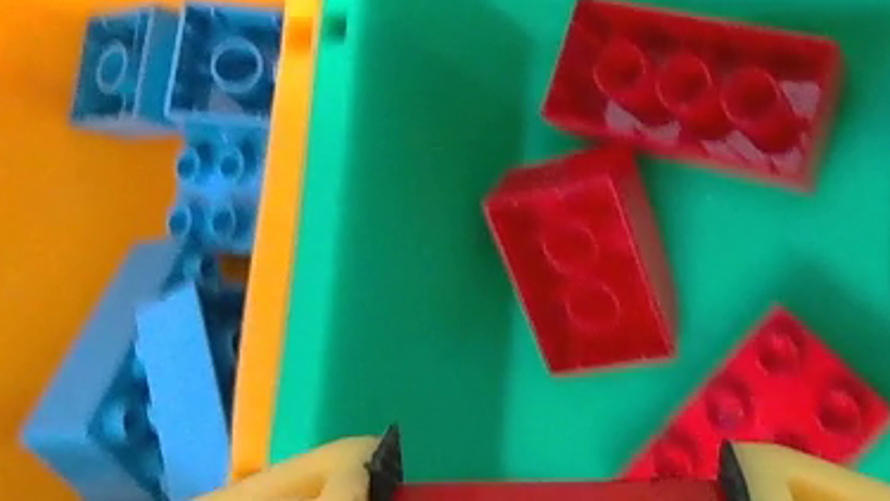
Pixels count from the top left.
1. Judging by the image, how wide do you think the red lego located at <573, 219> is? In millimetres, please. No need to be exact.
Approximately 35 millimeters.
2. Okay, the blue lego located at <131, 46> versus the red lego located at <573, 219>: which one's closer to the camera?
The red lego.
3. What is the longest measurement of the red lego located at <573, 219>? In millimetres, please. No need to be exact.
Approximately 49 millimeters.
